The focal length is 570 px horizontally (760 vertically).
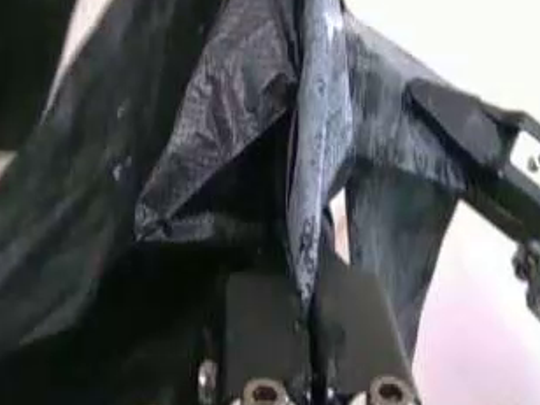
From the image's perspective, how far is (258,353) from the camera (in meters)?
0.10

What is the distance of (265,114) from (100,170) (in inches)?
1.74

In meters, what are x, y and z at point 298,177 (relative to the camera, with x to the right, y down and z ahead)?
(0.006, -0.004, 0.124)

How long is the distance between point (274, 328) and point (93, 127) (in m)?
0.07

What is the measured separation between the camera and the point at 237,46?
13.4 centimetres

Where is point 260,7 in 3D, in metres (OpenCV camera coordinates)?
(-0.002, -0.034, 0.135)

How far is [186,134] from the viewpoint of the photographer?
13.5cm

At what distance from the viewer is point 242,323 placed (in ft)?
0.36

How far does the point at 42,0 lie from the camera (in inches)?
16.52

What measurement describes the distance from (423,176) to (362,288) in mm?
85

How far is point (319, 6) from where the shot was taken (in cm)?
12.9

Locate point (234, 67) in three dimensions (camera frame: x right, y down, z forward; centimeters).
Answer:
(-0.8, -2.3, 13.4)

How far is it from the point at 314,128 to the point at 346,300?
28mm

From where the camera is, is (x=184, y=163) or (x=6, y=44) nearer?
(x=184, y=163)

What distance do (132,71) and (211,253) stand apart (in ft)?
0.14

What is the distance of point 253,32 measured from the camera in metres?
0.13

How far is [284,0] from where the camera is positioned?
13.5 centimetres

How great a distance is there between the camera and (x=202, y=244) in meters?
0.14
